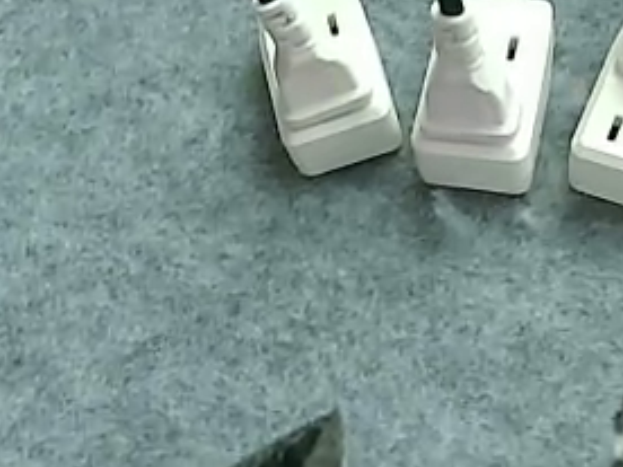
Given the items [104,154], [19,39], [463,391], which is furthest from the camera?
[19,39]

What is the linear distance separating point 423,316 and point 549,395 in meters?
0.037

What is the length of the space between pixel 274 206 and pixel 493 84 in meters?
0.075

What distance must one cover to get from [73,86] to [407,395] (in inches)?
5.51

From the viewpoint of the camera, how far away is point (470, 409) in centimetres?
24.0

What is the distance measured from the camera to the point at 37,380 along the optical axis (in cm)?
27.4

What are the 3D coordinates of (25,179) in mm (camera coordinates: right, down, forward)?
(-82, -15, 301)

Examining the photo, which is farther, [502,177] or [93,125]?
[93,125]

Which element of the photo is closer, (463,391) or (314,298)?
(463,391)

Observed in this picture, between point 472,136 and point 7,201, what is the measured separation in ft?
0.455

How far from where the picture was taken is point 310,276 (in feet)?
0.869

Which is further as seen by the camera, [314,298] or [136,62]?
[136,62]

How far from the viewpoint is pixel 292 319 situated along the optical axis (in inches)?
10.31

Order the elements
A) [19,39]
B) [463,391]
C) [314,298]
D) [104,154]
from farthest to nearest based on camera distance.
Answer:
[19,39]
[104,154]
[314,298]
[463,391]

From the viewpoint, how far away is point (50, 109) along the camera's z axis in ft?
1.011

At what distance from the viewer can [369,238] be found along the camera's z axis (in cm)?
26.5

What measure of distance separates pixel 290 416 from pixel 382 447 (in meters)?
0.025

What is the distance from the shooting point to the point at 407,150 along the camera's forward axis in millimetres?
272

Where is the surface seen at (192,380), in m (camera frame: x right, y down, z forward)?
(-0.030, 0.038, 0.263)

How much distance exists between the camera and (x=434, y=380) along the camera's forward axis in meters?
0.246

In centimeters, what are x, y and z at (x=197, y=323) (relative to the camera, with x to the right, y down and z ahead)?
(-3.0, 2.4, 26.9)

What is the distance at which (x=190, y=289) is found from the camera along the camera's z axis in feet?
0.897

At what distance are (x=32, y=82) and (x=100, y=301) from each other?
7.7cm
